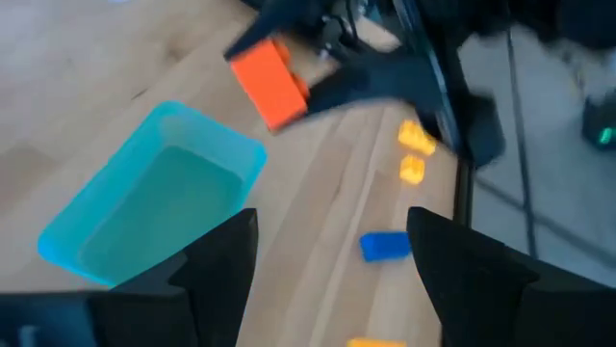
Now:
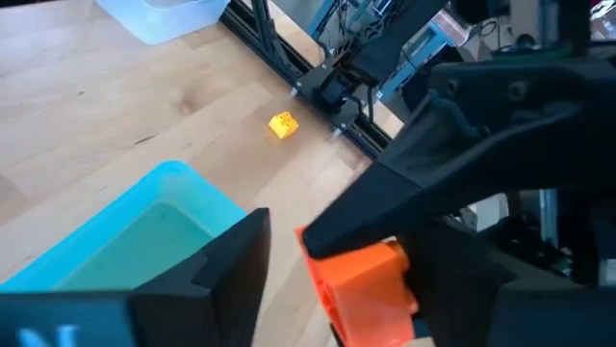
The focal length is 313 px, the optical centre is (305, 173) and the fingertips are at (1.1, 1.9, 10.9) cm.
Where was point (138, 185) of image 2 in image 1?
[139, 130]
